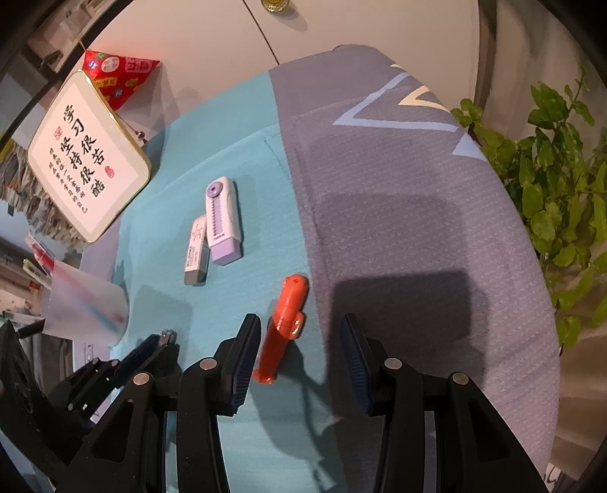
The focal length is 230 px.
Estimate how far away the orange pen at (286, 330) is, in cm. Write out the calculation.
Actual size ≈ 1.9 cm
Edge pixels: (268, 324), (299, 335)
Size in pixels = √((299 - 268)² + (335 - 324)²) = 33 px
Depth = focal length · actual size / size in pixels = 230 · 1.9 / 33 = 13.2 cm
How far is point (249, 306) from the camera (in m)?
0.148
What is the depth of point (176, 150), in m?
0.264
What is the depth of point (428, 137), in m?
0.145
